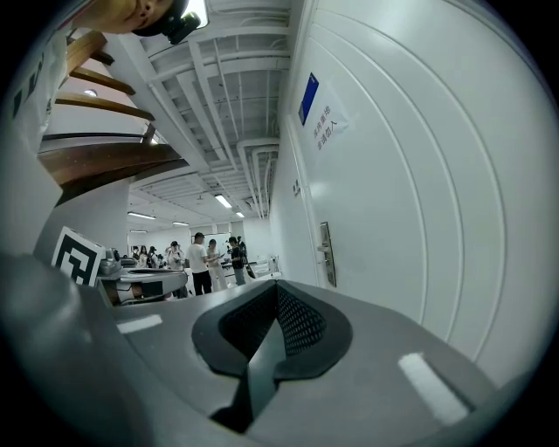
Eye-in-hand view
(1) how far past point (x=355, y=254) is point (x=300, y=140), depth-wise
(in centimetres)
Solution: 35.0 cm
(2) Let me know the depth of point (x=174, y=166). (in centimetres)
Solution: 168.8 cm
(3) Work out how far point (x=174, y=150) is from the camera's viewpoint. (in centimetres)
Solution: 141.9 cm
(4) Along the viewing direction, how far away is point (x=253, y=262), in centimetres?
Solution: 391.5 cm
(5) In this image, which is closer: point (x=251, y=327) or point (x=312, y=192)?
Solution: point (x=251, y=327)
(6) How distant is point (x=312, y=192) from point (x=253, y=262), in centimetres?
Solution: 362.3 cm
